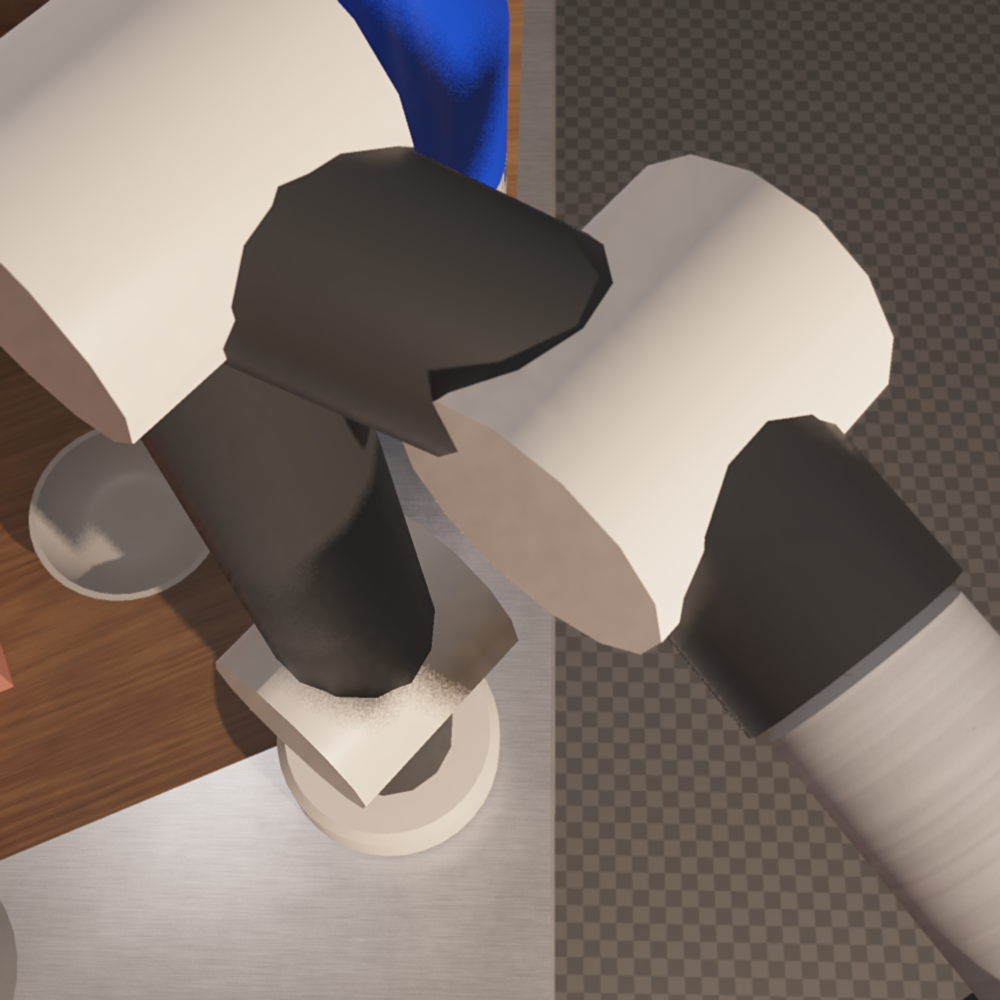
Between the spot at pixel (x=903, y=916) and the bowl at pixel (x=111, y=522), how far is it?
A: 172.9 inches
B: 371.8 inches
C: 80.4 inches
D: 37.4 inches
D
How far back from the lens is the spot at pixel (x=27, y=3)?
A: 22.0 inches
B: 13.3 inches
A
Give me the depth of the spot at pixel (x=89, y=73).
A: 9.8 inches
B: 6.2 inches
A
Tell me the distance from the viewpoint to the bowl at pixel (x=111, y=522).
A: 26.7 inches
B: 67.0 inches
C: 106.2 inches
D: 42.3 inches
A
